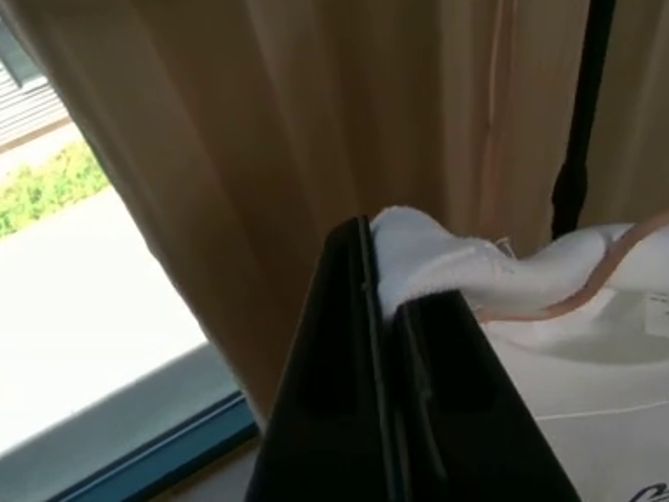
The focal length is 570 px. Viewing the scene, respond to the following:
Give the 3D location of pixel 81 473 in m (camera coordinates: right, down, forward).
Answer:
(-0.580, 0.508, 1.278)

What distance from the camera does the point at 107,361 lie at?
3.750 ft

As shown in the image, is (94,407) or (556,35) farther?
(94,407)

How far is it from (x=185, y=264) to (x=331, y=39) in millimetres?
313

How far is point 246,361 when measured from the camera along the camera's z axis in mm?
858

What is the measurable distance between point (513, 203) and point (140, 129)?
0.632m

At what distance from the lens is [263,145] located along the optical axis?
2.179 ft

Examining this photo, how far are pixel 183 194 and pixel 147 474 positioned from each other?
2.843 ft

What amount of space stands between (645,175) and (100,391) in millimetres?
1178

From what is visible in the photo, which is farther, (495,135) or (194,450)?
(194,450)

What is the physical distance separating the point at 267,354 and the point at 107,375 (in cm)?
45.9

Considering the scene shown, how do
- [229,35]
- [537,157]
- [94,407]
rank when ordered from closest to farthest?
1. [229,35]
2. [537,157]
3. [94,407]

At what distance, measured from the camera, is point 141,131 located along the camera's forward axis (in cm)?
57.9

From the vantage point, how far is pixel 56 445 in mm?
1213

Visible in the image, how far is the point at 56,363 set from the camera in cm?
108.2

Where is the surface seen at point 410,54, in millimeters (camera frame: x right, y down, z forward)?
(88, -229, 667)

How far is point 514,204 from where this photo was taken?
0.968 meters

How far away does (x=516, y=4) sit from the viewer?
2.259 ft

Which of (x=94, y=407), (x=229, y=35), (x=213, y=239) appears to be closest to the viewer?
(x=229, y=35)

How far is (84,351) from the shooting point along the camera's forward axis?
3.594 ft

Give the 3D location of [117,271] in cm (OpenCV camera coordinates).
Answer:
(-39.1, 3.6, 101.8)

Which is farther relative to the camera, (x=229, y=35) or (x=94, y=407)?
(x=94, y=407)

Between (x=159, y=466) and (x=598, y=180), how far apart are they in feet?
3.577
